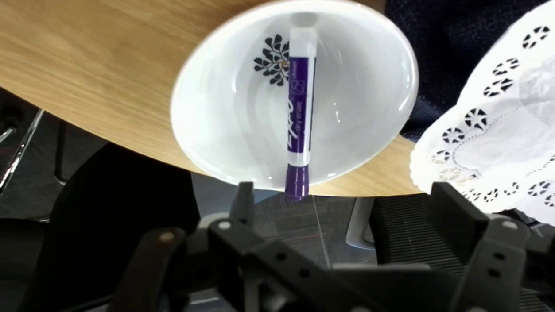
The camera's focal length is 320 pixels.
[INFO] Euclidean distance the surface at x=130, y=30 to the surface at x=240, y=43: 6.9 centimeters.
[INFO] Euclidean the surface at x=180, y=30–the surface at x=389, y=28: 12.9 centimeters.
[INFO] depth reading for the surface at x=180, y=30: 20.7 centimeters.
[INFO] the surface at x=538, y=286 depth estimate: 11.4 centimeters.
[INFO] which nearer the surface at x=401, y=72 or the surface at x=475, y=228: The surface at x=475, y=228.
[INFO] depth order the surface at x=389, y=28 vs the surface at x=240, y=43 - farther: The surface at x=240, y=43.
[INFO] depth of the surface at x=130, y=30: 20.2 centimeters.
